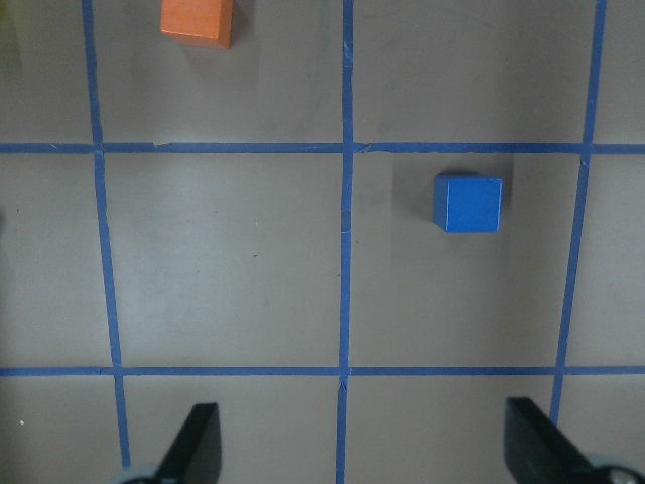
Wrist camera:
**Question:** Need the left-right offset of the blue block at (467,199) wrt the fingertips. Measure in millimeters.
**Answer:** Right by 114 mm

**Question:** Forward gap along the gripper's axis between gripper tips and the blue block at (467,199) in millimeters?
**Answer:** 271 mm

